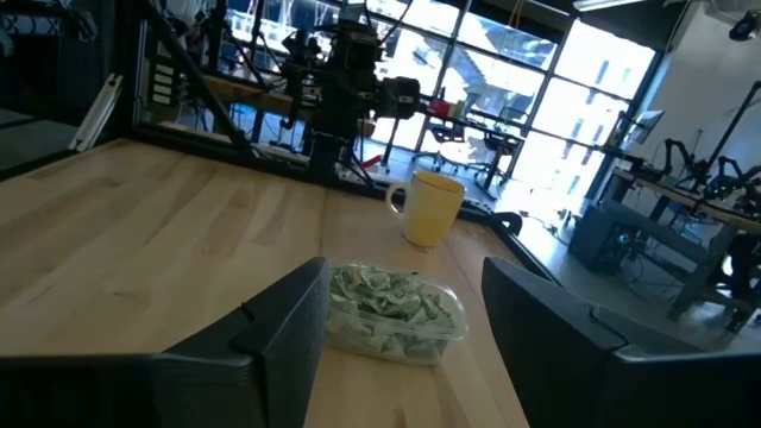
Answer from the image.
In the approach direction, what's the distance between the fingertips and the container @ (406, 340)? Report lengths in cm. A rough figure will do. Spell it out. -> eighteen centimetres
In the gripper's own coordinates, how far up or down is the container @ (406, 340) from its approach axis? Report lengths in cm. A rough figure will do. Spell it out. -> seventeen centimetres down
